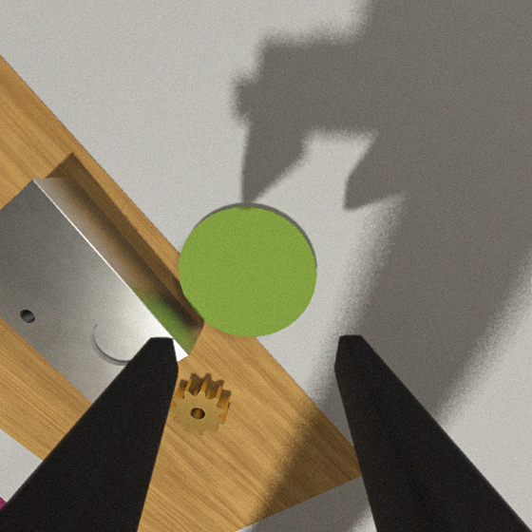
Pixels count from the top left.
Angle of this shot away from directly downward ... 19 degrees
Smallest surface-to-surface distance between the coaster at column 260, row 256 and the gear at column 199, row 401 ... 47 mm
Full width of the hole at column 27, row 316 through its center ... 9 mm
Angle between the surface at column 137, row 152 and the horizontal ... 0 degrees
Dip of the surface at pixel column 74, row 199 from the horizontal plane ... 90 degrees
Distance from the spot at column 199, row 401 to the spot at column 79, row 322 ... 98 mm
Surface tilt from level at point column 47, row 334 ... 0 degrees
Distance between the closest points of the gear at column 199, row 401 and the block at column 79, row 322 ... 29 mm
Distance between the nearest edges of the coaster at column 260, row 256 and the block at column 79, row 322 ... 7 mm
